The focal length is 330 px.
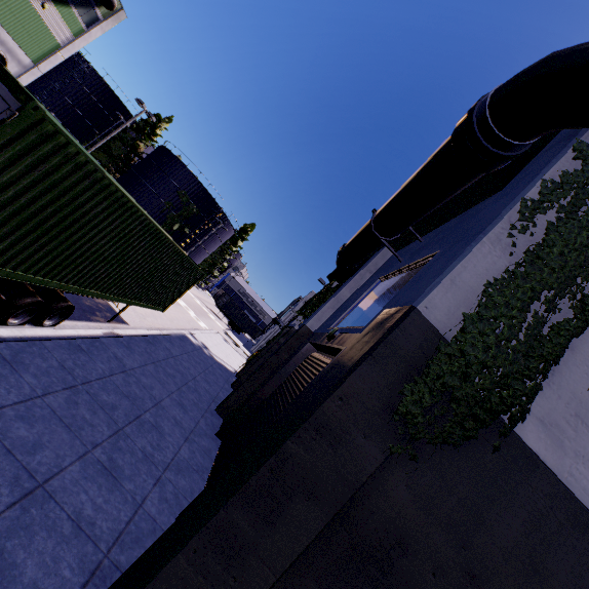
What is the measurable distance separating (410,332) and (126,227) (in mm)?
6249

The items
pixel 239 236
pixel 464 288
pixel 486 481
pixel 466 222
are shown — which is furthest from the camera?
pixel 239 236

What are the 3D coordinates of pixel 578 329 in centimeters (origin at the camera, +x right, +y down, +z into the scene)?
(389, 48, 443)

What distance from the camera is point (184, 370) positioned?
1376 centimetres

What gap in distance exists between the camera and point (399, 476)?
4095 mm

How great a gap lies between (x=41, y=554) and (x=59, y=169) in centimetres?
478

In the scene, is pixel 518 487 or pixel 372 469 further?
pixel 518 487

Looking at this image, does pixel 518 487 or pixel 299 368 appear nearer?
pixel 518 487

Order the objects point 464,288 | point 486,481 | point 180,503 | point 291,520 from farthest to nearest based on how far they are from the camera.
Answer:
point 180,503 → point 486,481 → point 464,288 → point 291,520

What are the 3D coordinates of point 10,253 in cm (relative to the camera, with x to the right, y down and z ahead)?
(-449, -64, 527)

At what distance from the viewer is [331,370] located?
13.9ft

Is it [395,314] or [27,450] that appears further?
[27,450]

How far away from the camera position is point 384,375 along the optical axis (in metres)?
3.71

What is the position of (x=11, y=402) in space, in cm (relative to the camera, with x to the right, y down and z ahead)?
(-426, 163, 504)

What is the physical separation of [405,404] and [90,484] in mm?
4864

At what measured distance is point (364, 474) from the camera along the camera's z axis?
3571mm

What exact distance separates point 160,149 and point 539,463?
59.3 meters

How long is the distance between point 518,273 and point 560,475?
278 cm

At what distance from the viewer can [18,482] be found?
4.16 m

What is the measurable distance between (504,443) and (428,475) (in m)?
1.12

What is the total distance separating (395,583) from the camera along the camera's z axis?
13.0 ft

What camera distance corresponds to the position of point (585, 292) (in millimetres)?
4623

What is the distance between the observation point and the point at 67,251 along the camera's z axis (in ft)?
20.5
